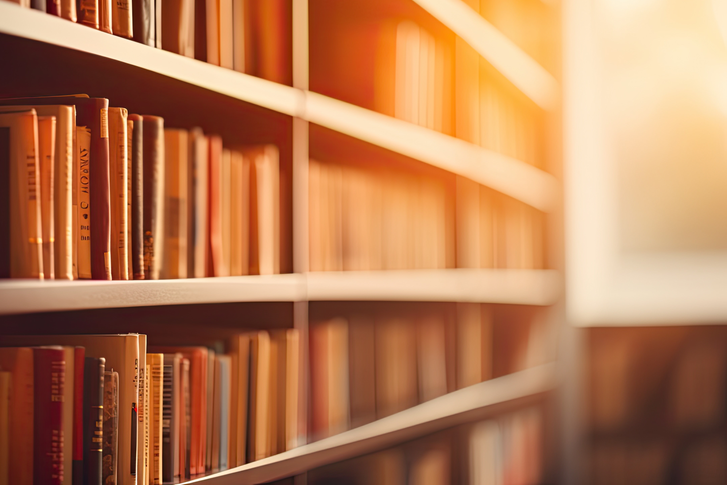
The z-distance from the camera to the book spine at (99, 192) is 1.60 m.
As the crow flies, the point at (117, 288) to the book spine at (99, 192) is 0.13 m.
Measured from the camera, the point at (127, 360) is 1.63 m away.
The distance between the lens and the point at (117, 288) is 1.61 m.
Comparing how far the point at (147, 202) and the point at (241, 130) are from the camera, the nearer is the point at (147, 202).
